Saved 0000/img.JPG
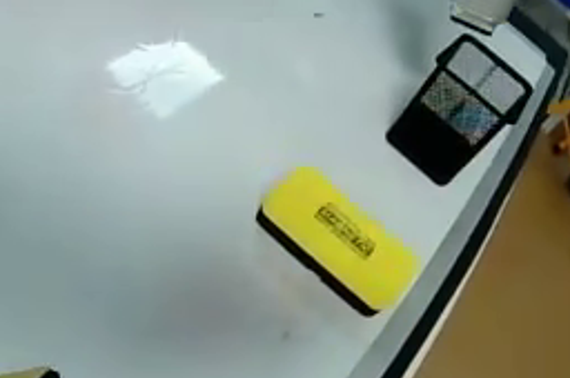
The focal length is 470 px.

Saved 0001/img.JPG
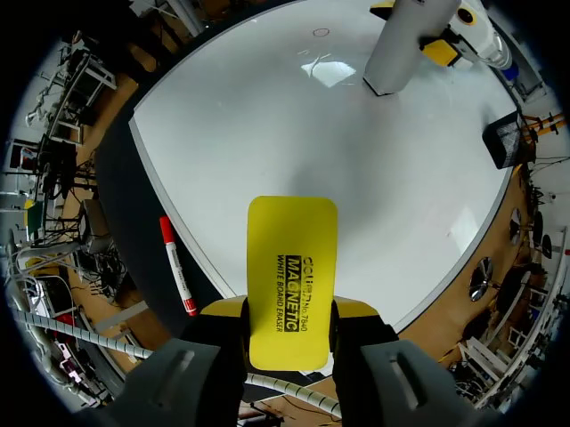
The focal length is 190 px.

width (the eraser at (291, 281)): 0.045m
